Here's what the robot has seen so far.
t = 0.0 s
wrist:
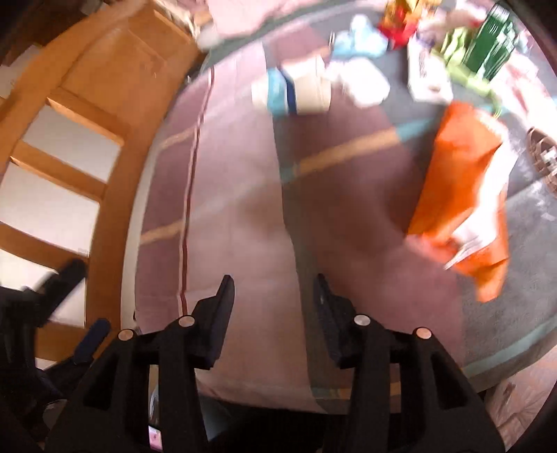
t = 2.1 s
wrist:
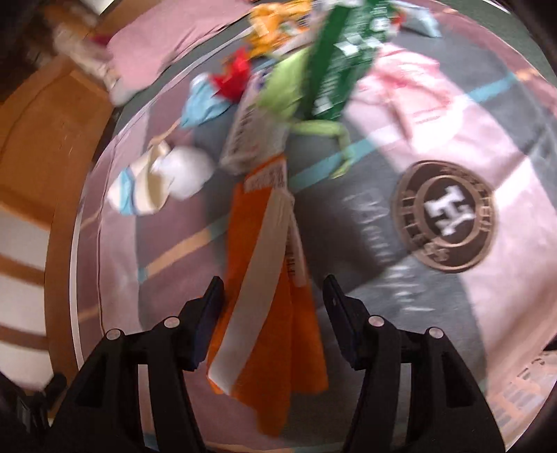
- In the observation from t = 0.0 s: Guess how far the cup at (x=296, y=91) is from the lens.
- 18.9 centimetres
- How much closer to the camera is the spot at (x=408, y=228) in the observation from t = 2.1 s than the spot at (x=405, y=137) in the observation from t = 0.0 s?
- 3.4 centimetres
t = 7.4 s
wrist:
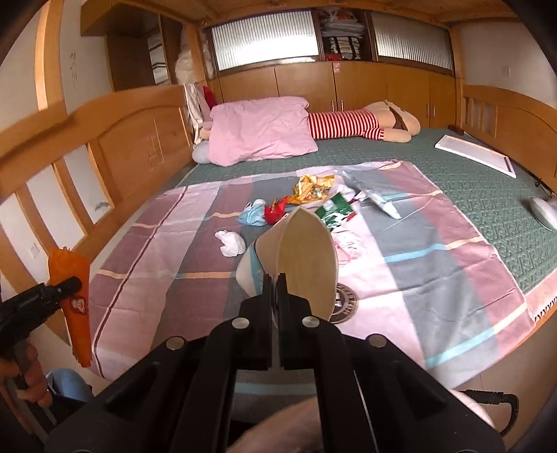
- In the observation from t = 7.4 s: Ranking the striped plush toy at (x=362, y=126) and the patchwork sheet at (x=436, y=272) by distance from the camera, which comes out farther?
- the striped plush toy
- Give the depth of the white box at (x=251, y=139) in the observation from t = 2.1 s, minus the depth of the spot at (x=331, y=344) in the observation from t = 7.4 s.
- 9.9 centimetres
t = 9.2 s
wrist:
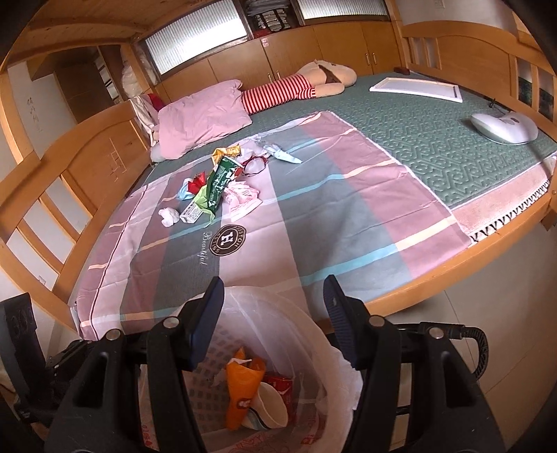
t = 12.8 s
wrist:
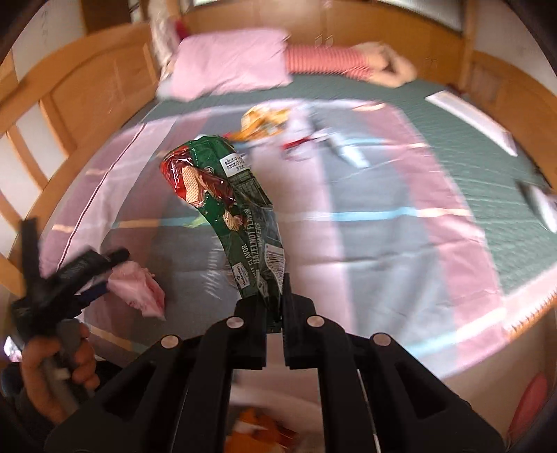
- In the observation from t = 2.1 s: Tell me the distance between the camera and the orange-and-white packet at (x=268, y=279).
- 10.0 centimetres
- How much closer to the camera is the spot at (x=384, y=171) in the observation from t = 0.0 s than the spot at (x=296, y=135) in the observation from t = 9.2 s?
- 50.3 centimetres
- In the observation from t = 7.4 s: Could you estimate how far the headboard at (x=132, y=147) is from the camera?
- 61.4 centimetres
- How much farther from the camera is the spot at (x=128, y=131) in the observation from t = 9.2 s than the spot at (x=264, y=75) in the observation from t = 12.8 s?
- 23.2 centimetres
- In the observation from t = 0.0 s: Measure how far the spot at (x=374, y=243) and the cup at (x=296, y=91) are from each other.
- 16.7 centimetres
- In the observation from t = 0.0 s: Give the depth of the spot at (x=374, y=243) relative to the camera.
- 14.5 centimetres
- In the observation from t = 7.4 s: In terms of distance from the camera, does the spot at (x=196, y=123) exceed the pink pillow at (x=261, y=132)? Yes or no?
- yes
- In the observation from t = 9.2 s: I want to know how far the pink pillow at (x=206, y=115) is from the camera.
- 94.1 centimetres
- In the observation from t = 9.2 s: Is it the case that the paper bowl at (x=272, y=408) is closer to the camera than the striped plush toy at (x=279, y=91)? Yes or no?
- yes
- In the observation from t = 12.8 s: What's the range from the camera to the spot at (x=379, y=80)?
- 71.5 centimetres
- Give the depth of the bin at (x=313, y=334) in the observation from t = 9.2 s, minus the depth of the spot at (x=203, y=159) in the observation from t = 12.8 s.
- 5.6 centimetres
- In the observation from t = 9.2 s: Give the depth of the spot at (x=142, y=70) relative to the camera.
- 100.9 centimetres
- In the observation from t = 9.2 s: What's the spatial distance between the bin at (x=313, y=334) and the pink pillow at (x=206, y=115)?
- 108.6 centimetres
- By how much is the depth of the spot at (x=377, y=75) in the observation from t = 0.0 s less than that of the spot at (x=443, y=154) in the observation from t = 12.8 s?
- 24.1 centimetres
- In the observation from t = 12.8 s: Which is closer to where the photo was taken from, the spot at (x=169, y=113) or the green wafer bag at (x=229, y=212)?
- the green wafer bag at (x=229, y=212)
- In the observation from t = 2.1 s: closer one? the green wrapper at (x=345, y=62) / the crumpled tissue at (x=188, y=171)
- the green wrapper
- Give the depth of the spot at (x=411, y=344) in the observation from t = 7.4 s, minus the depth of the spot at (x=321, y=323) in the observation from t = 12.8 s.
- 14.2 centimetres
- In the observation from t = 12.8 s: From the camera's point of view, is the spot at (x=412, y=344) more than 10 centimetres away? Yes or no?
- yes
